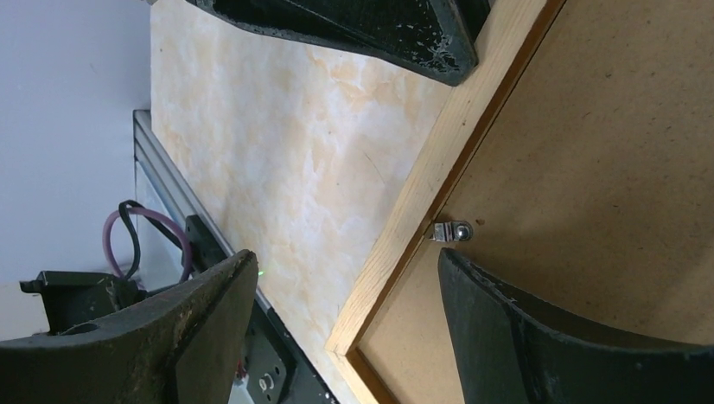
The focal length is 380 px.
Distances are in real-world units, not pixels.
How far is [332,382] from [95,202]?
47.1 centimetres

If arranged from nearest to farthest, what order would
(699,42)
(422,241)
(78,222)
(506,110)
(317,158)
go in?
(699,42) → (506,110) → (422,241) → (317,158) → (78,222)

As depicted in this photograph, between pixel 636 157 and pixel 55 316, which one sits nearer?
pixel 636 157

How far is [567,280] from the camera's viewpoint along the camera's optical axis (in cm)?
11.8

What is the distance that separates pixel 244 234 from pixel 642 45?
285mm

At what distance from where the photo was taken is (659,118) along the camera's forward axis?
0.095 m

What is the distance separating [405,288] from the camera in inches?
6.75

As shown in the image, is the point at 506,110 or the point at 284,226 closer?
the point at 506,110

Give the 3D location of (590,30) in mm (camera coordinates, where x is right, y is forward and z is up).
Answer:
(65, 102, 47)

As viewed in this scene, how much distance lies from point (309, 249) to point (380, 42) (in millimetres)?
160

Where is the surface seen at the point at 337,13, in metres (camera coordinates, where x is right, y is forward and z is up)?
(-0.006, 0.106, 0.054)

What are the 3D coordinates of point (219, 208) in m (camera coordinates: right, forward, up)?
(-0.127, 0.344, -0.006)

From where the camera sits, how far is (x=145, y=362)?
0.069 meters

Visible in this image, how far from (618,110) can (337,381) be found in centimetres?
22.2

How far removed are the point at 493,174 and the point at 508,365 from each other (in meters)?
0.068

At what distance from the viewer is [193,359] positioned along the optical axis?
8.9cm

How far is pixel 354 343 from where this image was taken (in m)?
0.199

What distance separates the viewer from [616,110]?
0.331 feet

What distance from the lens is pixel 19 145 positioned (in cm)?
43.7

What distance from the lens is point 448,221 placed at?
0.147m

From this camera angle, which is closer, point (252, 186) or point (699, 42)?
point (699, 42)

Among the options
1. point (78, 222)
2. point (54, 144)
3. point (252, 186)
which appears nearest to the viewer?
point (252, 186)
